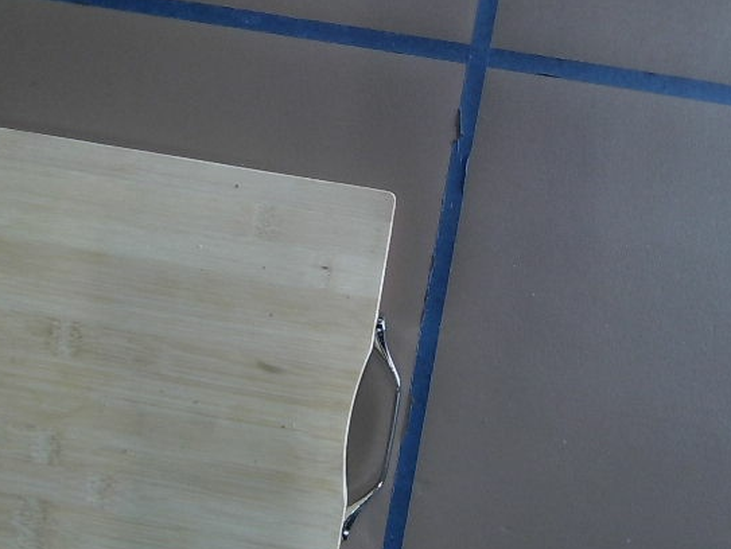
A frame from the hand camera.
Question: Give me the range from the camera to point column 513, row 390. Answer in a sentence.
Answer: The camera sees point column 513, row 390 at a depth of 0.338 m.

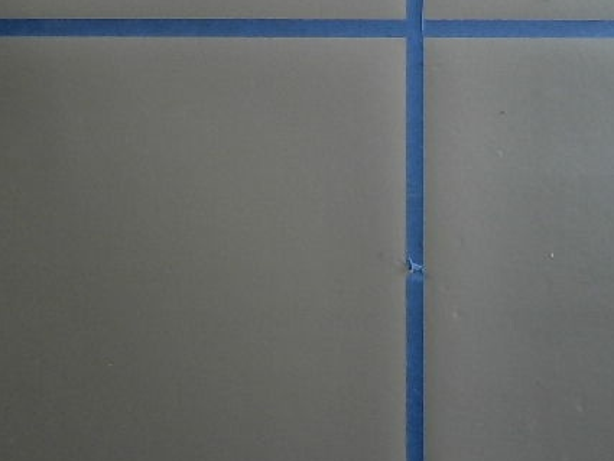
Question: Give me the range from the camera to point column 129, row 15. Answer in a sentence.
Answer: The camera sees point column 129, row 15 at a depth of 0.370 m.

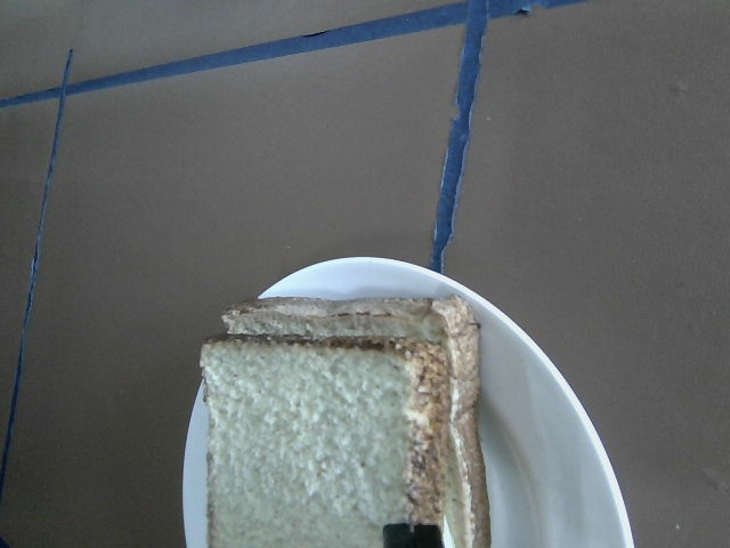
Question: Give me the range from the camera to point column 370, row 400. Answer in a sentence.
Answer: The camera sees point column 370, row 400 at a depth of 0.158 m.

